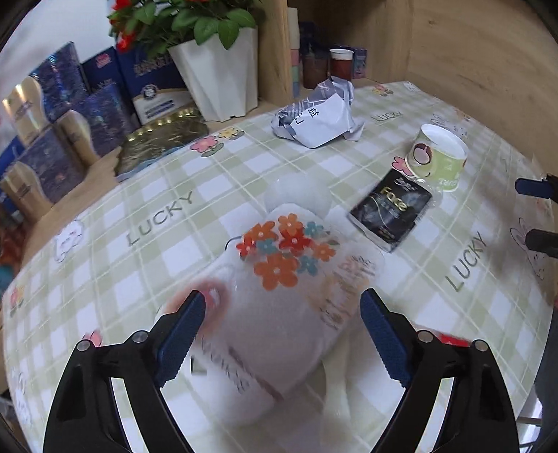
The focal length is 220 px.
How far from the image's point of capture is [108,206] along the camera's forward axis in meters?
0.243

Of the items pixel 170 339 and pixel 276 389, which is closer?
pixel 170 339

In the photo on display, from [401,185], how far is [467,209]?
0.125 m

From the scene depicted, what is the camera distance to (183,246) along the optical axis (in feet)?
0.635

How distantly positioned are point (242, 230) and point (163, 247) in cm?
8.1

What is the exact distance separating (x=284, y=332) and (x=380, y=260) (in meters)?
0.098

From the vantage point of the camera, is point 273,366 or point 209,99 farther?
point 209,99

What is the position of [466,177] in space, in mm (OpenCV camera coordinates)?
(274, -74, 235)

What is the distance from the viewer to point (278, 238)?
0.590ft

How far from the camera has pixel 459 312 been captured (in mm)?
131

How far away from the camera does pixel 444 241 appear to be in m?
0.175

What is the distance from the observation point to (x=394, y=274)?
0.531 feet

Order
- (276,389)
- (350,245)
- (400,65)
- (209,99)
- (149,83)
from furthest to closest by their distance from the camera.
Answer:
(400,65), (149,83), (209,99), (350,245), (276,389)

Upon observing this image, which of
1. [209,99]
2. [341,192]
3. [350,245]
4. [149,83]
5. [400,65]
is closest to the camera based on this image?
[350,245]

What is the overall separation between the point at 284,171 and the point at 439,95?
27.56 inches

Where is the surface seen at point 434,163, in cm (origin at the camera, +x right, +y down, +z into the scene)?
(18.0, -7.4, 20.5)

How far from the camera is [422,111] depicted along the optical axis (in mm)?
376

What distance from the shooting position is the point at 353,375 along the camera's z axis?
11.9 cm

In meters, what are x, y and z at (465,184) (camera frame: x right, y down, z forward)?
(0.259, -0.059, 0.225)

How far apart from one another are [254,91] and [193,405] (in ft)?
1.620

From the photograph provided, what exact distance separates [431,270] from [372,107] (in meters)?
0.352

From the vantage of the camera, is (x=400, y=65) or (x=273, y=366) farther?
(x=400, y=65)

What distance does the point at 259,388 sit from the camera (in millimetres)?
115
